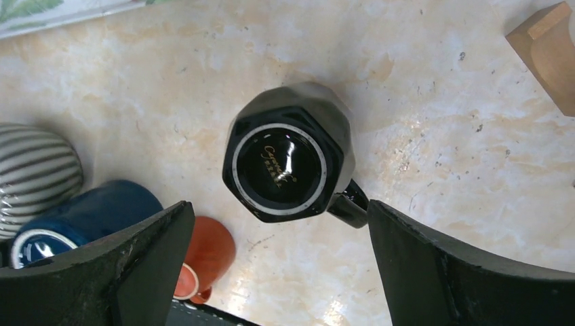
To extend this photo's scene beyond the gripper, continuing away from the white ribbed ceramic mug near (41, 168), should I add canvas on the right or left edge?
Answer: Right
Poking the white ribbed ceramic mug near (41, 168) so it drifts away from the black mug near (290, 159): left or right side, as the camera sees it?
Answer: Right
